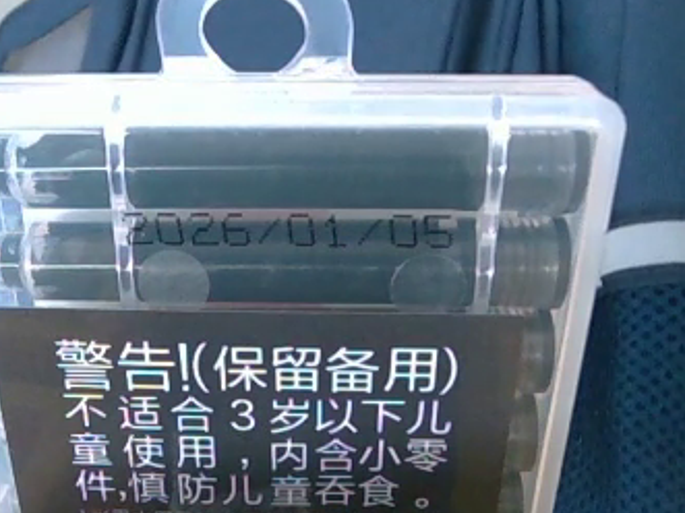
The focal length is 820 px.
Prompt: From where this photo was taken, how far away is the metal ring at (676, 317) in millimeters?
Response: no metal ring visible

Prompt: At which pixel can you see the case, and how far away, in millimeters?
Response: (261, 340), 70 millimeters

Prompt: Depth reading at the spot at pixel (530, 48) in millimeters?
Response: 230

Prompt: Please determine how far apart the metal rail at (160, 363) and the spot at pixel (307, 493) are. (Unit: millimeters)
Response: not in this picture

